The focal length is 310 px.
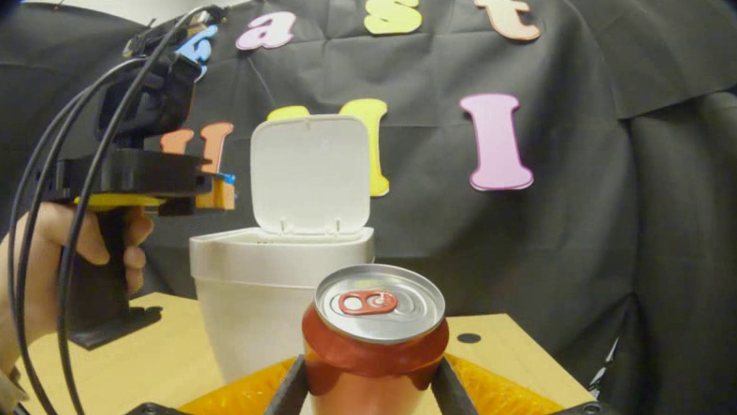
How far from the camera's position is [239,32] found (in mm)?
899

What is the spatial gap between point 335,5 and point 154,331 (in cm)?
128.8

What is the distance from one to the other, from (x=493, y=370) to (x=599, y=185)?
61.8cm

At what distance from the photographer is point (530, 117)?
0.685m

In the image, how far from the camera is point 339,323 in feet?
0.321

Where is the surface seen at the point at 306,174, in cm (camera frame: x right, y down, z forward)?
(-9.7, -5.9, 46.0)

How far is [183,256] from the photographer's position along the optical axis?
83.0 centimetres

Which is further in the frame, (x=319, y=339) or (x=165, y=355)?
(x=165, y=355)

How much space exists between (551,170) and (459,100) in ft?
1.072

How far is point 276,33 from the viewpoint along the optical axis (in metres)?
0.879

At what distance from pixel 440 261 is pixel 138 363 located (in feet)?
2.480

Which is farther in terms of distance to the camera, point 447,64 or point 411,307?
point 447,64

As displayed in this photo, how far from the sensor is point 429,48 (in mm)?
793

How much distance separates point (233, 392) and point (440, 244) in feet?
2.265

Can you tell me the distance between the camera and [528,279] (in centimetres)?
69.8

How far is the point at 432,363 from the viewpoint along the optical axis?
0.101m

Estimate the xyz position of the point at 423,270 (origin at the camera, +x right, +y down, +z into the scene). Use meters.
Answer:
(0.141, 0.182, 0.747)

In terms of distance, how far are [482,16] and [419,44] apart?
0.267m

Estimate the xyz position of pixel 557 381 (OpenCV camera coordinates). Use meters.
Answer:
(0.322, 0.326, 0.344)

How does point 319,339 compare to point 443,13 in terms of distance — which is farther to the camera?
point 443,13

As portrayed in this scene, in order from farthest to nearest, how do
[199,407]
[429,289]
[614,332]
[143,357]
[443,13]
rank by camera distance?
[443,13] > [614,332] > [143,357] > [429,289] > [199,407]

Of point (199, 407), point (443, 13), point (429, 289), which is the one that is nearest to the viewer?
point (199, 407)

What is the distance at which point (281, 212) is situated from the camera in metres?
0.469
